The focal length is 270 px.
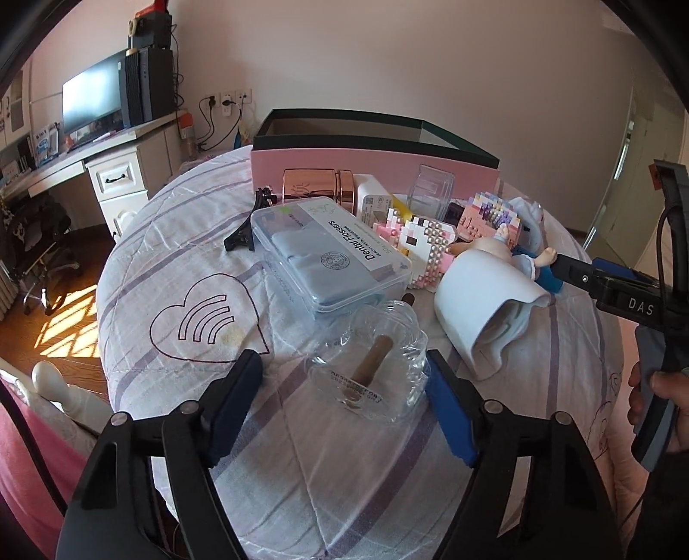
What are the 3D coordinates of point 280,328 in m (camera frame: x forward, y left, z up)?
(0.130, 0.029, -0.023)

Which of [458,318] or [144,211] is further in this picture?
[144,211]

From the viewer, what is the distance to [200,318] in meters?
0.128

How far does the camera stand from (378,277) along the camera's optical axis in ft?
0.402

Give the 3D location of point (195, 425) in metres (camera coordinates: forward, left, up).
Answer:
(0.063, 0.043, -0.043)

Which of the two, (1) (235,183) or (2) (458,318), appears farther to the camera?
(1) (235,183)

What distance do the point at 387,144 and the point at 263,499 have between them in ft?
0.918

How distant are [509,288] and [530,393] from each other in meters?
0.062

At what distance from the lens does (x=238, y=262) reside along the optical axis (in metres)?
0.164

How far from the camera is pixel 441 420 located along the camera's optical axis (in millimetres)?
85

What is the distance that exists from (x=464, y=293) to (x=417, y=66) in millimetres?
1565

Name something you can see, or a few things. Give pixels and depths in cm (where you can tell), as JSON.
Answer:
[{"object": "clear glass jar", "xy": [370, 358]}, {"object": "pink box", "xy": [379, 166], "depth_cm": 24.5}, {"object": "striped bedspread", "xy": [181, 241], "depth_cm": 17.6}, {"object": "dental floss box", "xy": [327, 254], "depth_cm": 12.9}]

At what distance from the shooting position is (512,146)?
4.636ft

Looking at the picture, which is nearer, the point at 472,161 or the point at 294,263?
the point at 294,263

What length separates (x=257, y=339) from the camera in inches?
4.86

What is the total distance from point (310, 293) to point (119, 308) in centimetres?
13.0

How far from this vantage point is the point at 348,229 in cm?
14.6

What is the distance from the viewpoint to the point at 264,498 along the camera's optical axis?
7.1 centimetres
